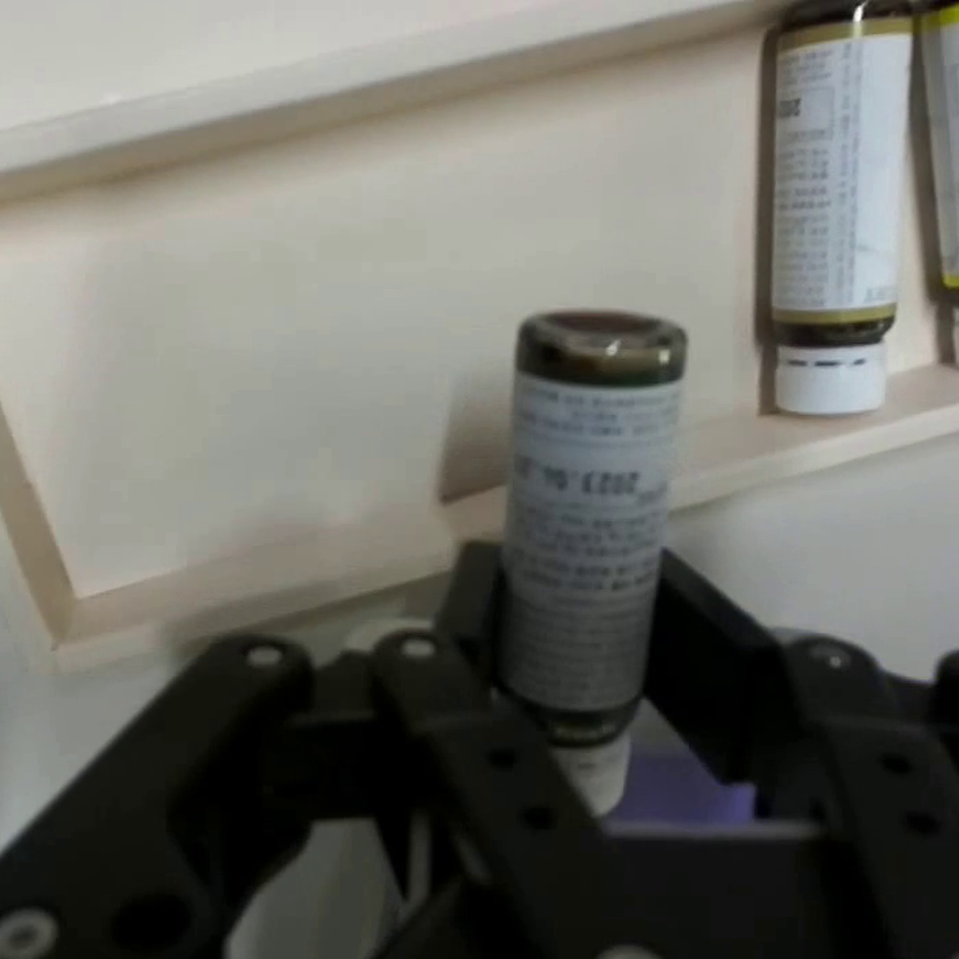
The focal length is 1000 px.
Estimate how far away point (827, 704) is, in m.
0.111
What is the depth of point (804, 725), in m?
0.106
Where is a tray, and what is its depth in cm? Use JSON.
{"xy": [329, 340], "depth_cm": 20.5}
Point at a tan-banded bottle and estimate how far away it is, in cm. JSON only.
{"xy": [835, 193], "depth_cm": 19.4}
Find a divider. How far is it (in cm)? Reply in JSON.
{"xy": [329, 101], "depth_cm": 17.5}
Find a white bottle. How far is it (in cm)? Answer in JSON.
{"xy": [594, 538], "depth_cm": 14.1}
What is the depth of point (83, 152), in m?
0.168
